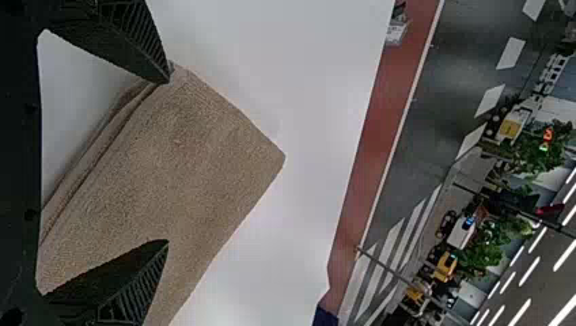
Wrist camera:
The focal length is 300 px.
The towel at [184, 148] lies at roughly 25.6 centimeters from the camera.
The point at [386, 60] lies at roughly 228.8 centimeters from the camera.
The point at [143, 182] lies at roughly 24.4 centimeters from the camera.
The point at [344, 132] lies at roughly 47.1 centimeters from the camera.
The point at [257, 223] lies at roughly 40.7 centimeters from the camera.
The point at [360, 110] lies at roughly 47.5 centimeters from the camera.
